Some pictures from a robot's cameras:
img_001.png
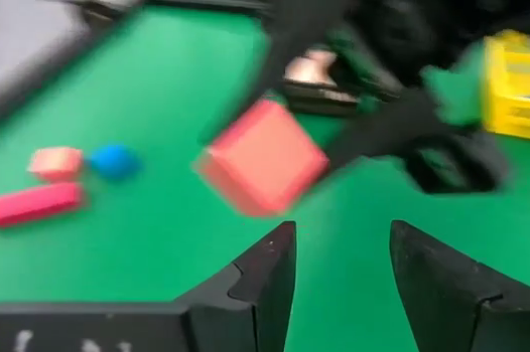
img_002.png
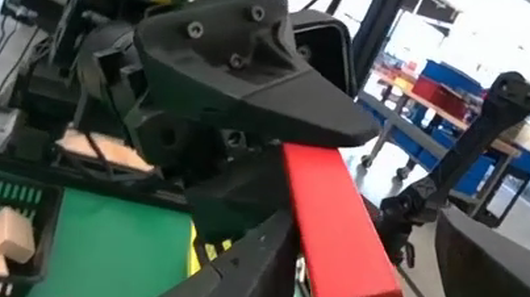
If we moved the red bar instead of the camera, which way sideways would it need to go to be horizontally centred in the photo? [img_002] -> left
